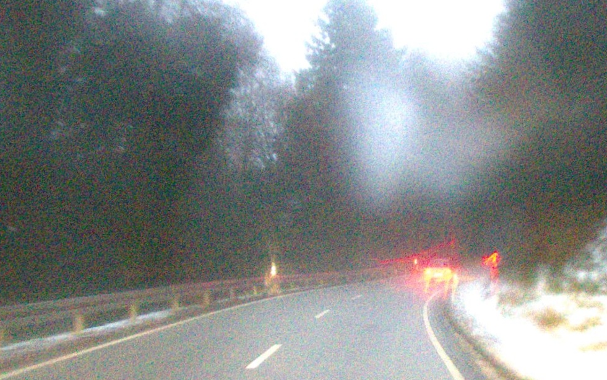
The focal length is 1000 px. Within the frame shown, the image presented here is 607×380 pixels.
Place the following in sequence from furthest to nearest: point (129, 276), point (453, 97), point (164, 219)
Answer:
point (453, 97), point (164, 219), point (129, 276)

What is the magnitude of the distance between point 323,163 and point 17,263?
39.8 metres

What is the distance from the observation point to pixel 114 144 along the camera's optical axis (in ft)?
95.4

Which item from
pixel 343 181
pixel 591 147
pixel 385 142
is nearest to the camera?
pixel 591 147

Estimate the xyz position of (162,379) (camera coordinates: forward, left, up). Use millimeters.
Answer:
(12479, 1759, -2258)

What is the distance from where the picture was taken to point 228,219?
58573 millimetres

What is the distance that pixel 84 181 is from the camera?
28.8 m

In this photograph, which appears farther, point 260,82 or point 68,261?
point 260,82

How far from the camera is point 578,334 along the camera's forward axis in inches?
619

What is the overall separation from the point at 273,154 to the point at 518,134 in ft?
58.9

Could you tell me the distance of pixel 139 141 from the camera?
35.9 m

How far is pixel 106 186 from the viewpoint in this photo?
28884 millimetres

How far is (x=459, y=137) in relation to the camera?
5420 cm

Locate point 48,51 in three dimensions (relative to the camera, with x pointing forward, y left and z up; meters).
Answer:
(29.31, 7.28, 3.75)

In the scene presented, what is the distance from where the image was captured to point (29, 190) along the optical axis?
2976 centimetres

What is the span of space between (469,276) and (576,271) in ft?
73.3

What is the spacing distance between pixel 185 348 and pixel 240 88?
847 inches

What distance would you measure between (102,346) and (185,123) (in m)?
20.2

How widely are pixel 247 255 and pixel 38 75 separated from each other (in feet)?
97.2

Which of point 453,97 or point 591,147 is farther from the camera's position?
point 453,97

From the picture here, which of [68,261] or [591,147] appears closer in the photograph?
[68,261]

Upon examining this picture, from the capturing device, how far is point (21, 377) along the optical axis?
1246 cm

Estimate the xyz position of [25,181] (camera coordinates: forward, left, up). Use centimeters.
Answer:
(3080, 839, 24)
